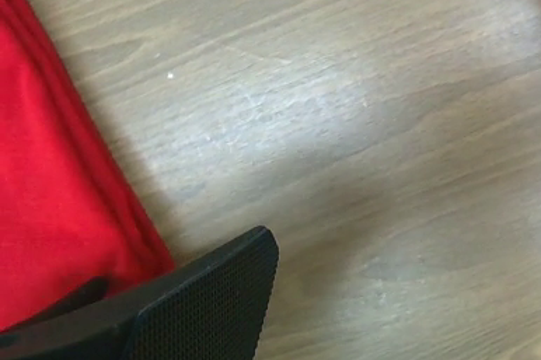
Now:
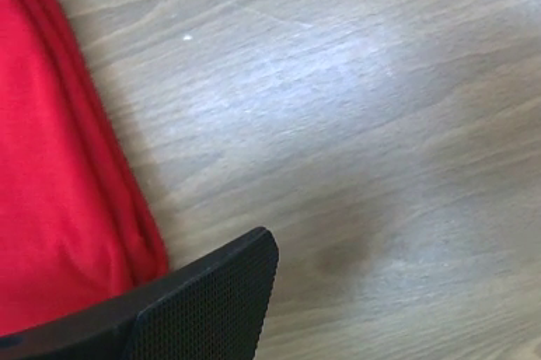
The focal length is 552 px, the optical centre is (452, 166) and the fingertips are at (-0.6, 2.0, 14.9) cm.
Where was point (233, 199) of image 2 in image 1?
[215, 228]
